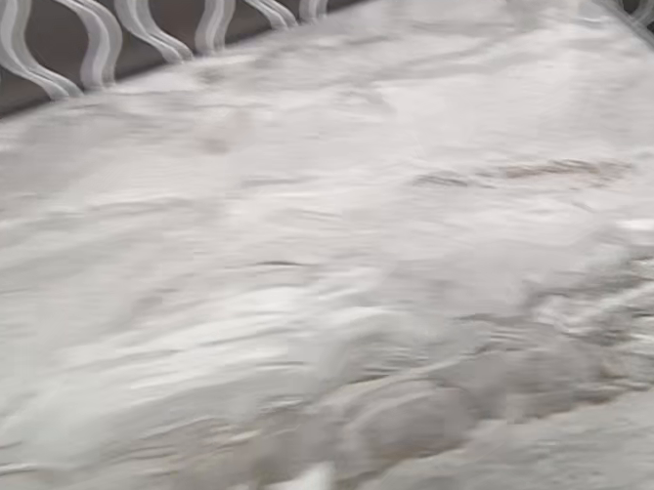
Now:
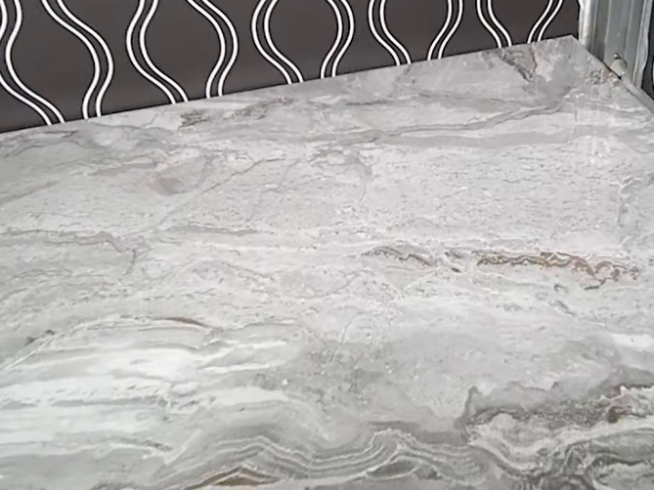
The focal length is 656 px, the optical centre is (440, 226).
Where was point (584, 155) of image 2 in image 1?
[570, 69]
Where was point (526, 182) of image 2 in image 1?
[526, 99]
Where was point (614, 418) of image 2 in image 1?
[635, 284]
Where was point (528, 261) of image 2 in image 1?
[545, 170]
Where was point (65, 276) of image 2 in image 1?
[158, 241]
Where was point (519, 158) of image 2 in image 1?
[515, 78]
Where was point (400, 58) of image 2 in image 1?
out of view
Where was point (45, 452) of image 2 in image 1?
[210, 383]
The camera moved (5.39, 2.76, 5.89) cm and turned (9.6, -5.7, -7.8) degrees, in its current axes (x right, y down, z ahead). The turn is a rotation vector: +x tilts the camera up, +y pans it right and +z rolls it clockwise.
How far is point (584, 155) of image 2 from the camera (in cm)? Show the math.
Match in image 1: (570, 69)
Lens distortion: small, but non-square pixels can throw off triangulation
Depth by eye ≈ 36.6 cm
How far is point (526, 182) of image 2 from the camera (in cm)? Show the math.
Match in image 1: (526, 99)
Lens distortion: small, but non-square pixels can throw off triangulation
Depth by eye ≈ 35.1 cm
